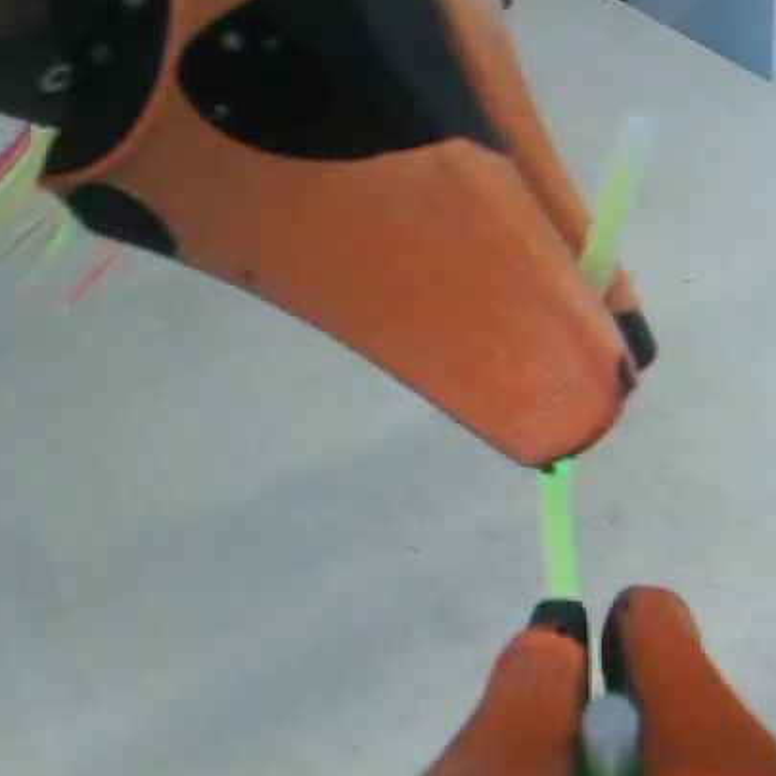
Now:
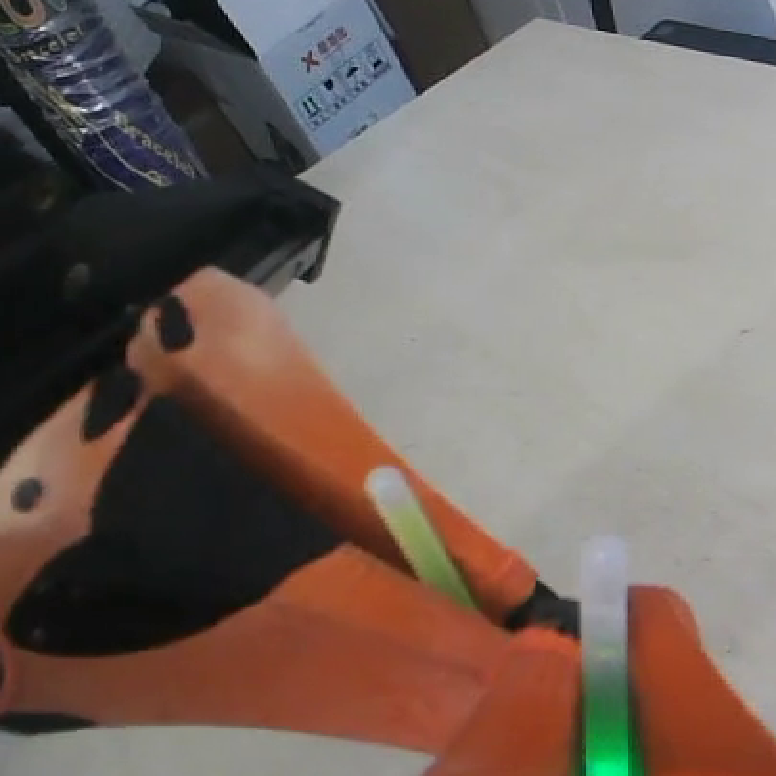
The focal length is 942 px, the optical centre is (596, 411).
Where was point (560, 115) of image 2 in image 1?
[565, 58]
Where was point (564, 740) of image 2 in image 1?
on the gripper
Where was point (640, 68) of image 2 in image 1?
[648, 44]
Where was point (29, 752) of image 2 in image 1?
out of view
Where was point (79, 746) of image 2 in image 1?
out of view
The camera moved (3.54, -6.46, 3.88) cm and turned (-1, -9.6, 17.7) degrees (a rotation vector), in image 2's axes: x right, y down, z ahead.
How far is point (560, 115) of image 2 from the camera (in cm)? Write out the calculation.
Match in image 1: (565, 58)
Lens distortion: small
Without the rotation = (565, 58) rotated by (1, 9.6, -17.7) degrees = (612, 42)
Disparity in y = 42 − 115 = -73 px
Pixels from centre = 42 − 411 = -369 px
Depth = (focal length × move down − pixels from centre × move ahead) ÷ disparity = (942 × (-6.46) − (-369) × 3.88) ÷ (-73) = (-6085.32 − (-1431.72)) ÷ (-73) = -4653.6 ÷ (-73) = 63.7 cm
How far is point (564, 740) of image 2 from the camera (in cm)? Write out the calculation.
Match in image 1: it moves with the camera, so can't triangulate
Estimated depth ≈ 8.2 cm
